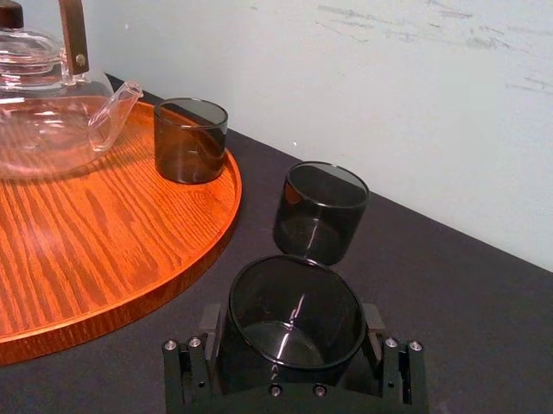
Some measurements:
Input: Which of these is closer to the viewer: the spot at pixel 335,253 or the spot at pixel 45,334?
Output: spot at pixel 45,334
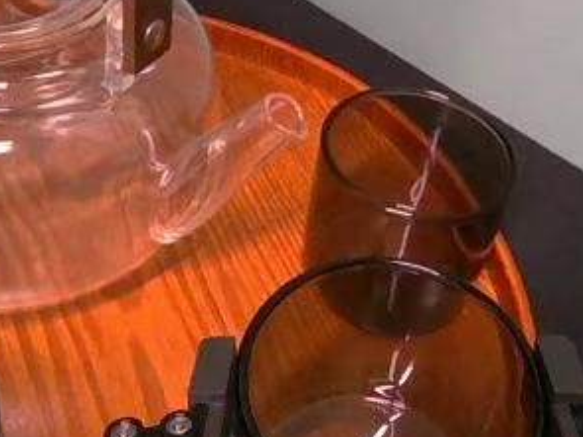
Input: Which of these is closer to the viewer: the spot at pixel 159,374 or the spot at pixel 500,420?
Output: spot at pixel 500,420
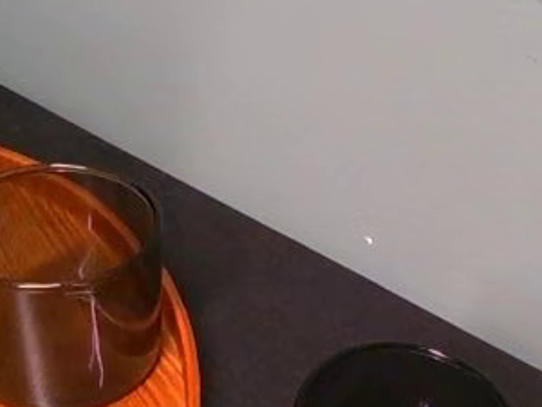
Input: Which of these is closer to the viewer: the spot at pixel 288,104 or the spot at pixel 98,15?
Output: spot at pixel 288,104
